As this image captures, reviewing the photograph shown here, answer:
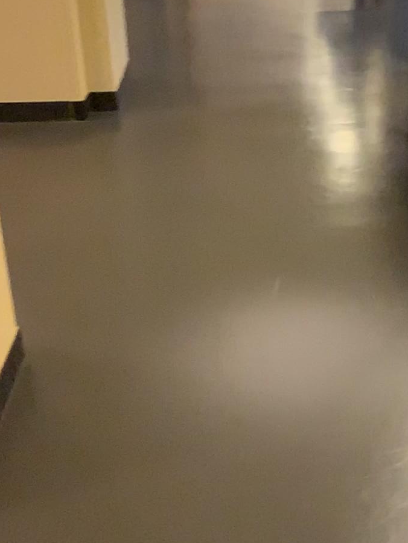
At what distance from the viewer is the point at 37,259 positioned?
310 centimetres

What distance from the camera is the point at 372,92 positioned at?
4474mm

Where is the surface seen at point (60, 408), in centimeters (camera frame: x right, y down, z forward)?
(-35, 33, 237)

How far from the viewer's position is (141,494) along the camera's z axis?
2076 mm

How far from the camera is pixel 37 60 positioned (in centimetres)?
425

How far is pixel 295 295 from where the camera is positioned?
2792 mm

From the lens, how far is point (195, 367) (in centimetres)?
250

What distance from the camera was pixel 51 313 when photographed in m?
2.78

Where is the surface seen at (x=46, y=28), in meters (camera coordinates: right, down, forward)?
(-0.69, -1.07, 4.19)

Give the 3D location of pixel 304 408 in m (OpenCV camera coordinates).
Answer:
(0.24, 0.33, 2.31)

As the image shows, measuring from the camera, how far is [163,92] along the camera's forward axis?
15.2ft

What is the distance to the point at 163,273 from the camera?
2.97 metres
